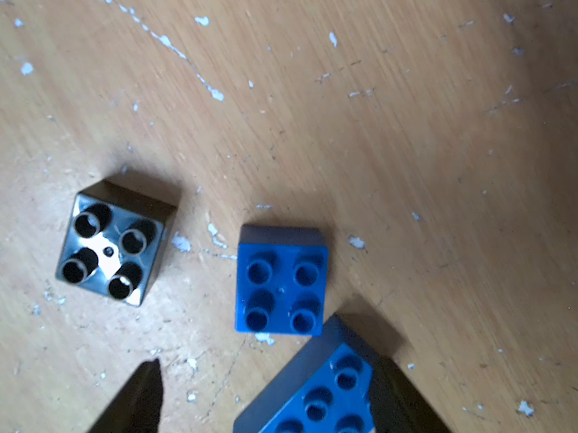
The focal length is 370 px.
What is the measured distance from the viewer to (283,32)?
0.127 metres

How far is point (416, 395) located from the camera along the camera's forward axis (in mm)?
87

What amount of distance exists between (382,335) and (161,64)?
132 mm

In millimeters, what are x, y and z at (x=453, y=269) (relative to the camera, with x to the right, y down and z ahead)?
(64, 18, 158)

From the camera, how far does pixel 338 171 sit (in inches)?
5.62

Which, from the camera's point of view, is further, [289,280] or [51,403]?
[51,403]

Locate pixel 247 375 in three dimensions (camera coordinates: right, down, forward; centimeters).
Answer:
(-1.8, 6.1, 16.3)

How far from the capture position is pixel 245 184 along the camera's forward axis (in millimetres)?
141

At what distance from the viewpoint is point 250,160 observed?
0.455 feet

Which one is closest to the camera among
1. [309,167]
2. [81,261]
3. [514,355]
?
[81,261]

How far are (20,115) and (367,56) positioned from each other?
0.129 meters

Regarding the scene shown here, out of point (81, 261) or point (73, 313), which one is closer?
point (81, 261)

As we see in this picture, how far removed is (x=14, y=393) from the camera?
0.513 feet

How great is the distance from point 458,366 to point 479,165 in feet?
0.261

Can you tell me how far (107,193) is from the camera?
12.6cm

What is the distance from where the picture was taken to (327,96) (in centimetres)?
13.5

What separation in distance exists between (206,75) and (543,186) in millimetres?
134
